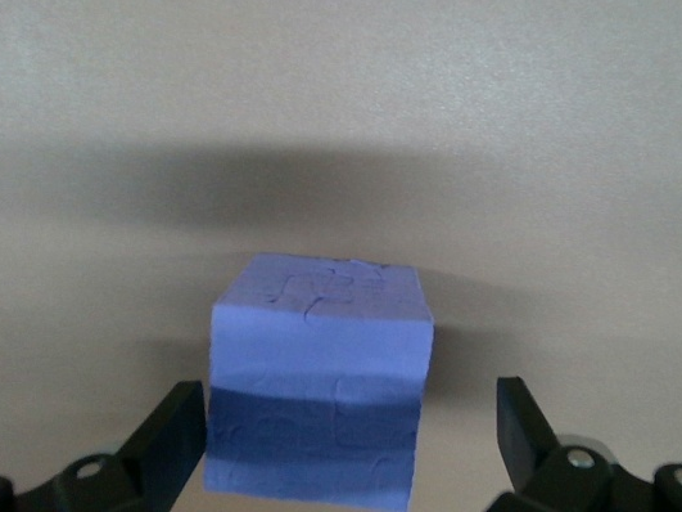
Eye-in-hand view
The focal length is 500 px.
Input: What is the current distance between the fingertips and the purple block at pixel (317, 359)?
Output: about 35mm
